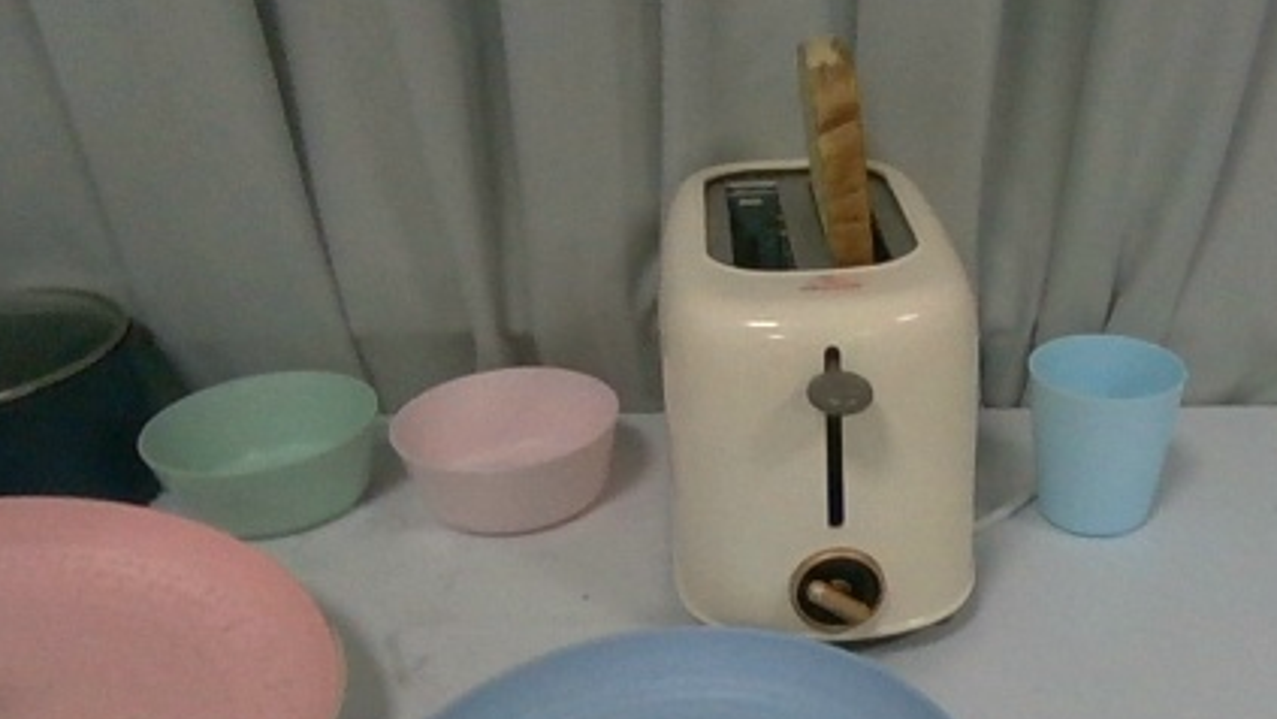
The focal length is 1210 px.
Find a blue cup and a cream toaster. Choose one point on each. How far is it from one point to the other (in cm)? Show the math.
Blue cup: at (1115, 463), depth: about 59.0 cm
Cream toaster: at (819, 379), depth: about 45.5 cm
Difference in the image plane: about 14.9 cm
Depth difference = 59.0 - 45.5 = 13.5 cm
Straight-line distance = sqrt(difference in the image plane^2 + depth difference^2) = sqrt(14.9^2 + 13.5^2) = 20.1 cm
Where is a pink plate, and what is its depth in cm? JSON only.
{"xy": [95, 684], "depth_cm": 52.0}
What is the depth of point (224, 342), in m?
0.70
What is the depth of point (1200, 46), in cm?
59.8
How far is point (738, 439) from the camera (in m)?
0.47
